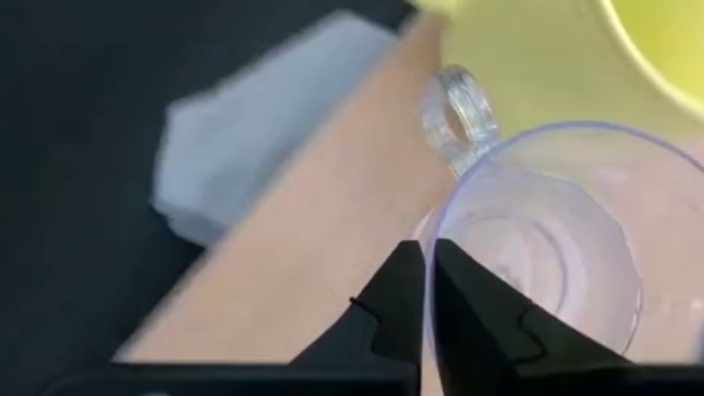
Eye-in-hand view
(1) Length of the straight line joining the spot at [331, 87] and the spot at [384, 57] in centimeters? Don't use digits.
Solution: Eleven centimetres
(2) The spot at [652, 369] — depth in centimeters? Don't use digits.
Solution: Three centimetres
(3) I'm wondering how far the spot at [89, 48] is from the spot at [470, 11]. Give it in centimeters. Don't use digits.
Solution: Twenty-three centimetres
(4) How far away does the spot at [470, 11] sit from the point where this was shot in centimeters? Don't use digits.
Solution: Fifteen centimetres
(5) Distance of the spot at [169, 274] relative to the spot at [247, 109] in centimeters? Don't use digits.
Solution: Eleven centimetres
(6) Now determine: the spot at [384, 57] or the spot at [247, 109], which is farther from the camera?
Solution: The spot at [247, 109]
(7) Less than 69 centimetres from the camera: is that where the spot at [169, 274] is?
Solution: Yes
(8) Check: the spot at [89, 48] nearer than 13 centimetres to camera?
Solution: No
